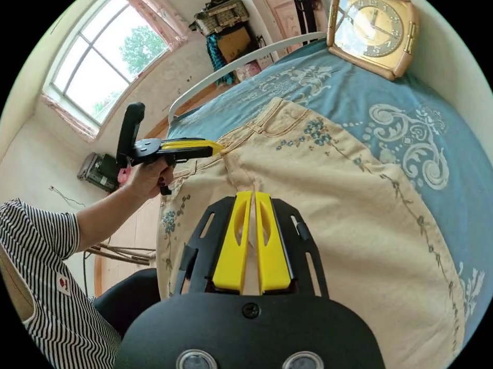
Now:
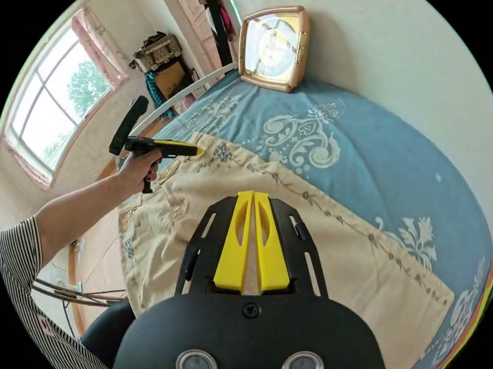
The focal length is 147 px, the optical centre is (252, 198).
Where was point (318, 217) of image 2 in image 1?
[425, 251]
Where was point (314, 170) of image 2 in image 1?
[426, 188]
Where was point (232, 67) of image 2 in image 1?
[317, 37]
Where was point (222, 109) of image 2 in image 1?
[309, 78]
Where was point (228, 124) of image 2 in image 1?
[320, 97]
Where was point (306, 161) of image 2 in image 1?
[419, 174]
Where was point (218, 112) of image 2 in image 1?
[304, 80]
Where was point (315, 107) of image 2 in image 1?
[423, 109]
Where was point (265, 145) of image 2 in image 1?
[374, 136]
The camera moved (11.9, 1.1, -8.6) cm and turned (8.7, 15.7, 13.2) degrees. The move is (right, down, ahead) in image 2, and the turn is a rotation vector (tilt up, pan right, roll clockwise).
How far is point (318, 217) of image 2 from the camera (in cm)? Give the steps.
In image 1: (425, 251)
Lens distortion: too large to triangulate
Depth ~ 26.8 cm
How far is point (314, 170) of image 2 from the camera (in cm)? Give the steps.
In image 1: (426, 188)
Lens distortion: too large to triangulate
Depth ~ 32.5 cm
